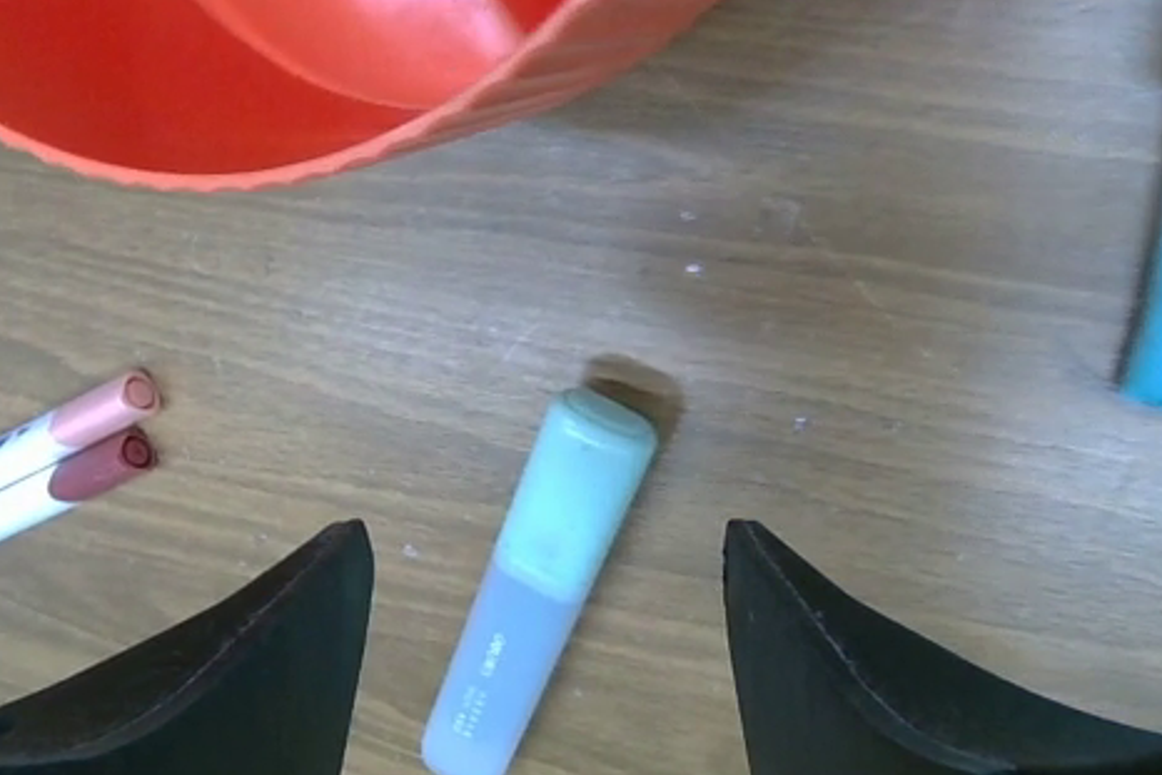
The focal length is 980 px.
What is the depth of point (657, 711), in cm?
24.0
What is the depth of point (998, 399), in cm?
18.7
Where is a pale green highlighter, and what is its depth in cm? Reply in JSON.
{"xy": [539, 589], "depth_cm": 21.7}
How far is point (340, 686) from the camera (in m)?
0.130
